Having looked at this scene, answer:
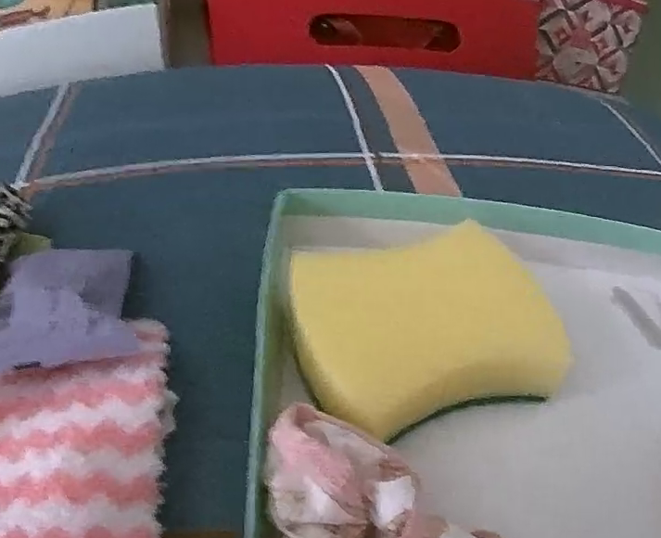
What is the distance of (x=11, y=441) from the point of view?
6.19 inches

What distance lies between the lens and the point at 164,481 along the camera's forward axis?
0.582ft

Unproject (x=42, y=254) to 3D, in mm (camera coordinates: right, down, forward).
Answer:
(-114, -10, 210)

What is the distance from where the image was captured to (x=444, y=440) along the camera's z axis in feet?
0.645

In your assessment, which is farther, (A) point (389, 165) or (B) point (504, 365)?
(A) point (389, 165)

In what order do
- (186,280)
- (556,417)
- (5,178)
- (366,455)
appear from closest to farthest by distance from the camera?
(366,455) → (556,417) → (186,280) → (5,178)

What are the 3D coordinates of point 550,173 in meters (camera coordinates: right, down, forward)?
(0.138, -0.066, 0.340)

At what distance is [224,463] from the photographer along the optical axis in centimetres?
18.5

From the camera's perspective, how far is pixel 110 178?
29.9 cm

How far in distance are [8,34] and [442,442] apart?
45.1 centimetres

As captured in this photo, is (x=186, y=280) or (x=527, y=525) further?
(x=186, y=280)

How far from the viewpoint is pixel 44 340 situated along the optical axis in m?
0.166

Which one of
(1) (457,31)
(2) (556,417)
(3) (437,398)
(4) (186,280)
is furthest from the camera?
(1) (457,31)

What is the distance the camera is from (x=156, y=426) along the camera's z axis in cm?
16.7

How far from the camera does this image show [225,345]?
0.726 feet

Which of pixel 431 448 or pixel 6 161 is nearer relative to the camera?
pixel 431 448

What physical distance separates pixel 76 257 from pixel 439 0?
0.459m

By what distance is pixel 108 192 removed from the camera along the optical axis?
0.949 feet

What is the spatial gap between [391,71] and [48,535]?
0.400m

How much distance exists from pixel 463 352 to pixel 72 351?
129 millimetres

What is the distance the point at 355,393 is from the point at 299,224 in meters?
0.095

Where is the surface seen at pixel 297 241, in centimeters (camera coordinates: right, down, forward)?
(-1.4, -1.2, 25.0)

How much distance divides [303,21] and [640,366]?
0.415m
